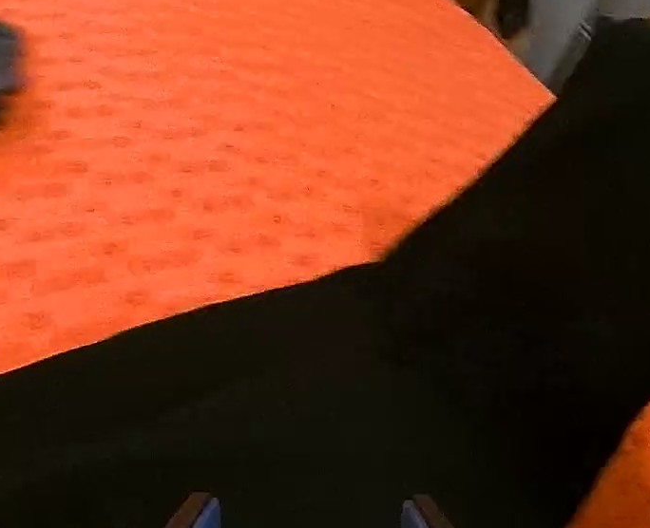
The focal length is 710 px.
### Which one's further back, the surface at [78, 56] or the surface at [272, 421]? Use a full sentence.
Measured from the camera, the farther of the surface at [78, 56] and the surface at [272, 421] is the surface at [78, 56].

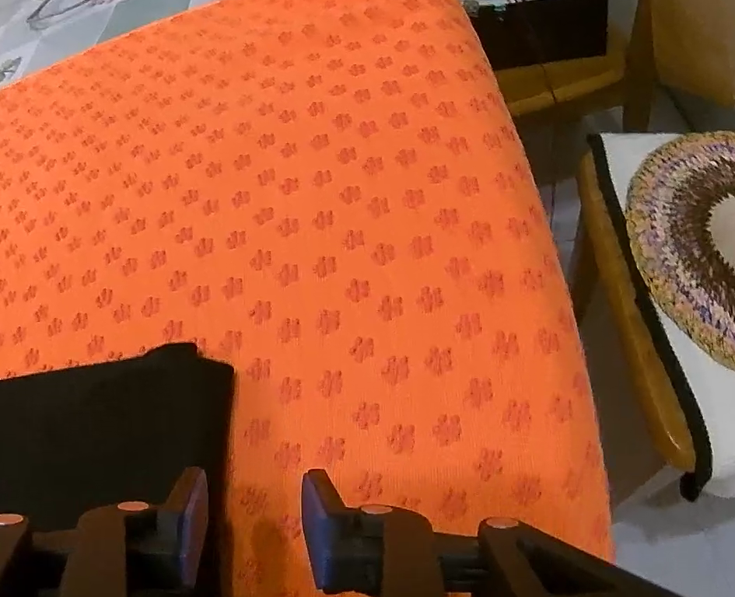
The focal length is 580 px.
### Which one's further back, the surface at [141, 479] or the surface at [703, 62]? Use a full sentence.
Measured from the camera, the farther of the surface at [141, 479] and the surface at [703, 62] is the surface at [703, 62].

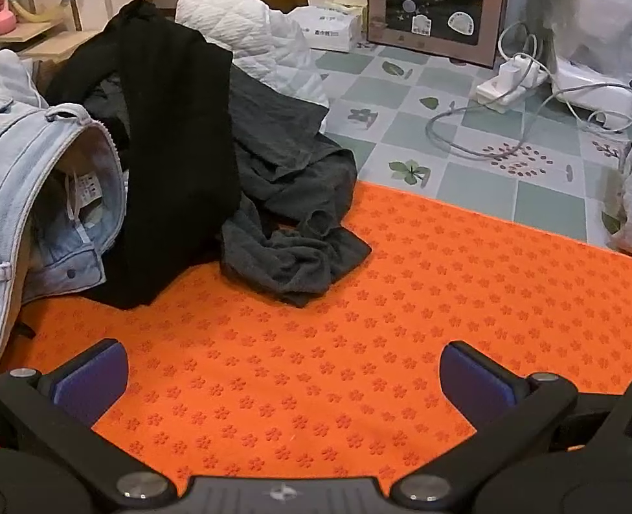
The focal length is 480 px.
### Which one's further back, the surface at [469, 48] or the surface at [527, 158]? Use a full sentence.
Measured from the camera, the farther of the surface at [469, 48] and the surface at [527, 158] is the surface at [469, 48].

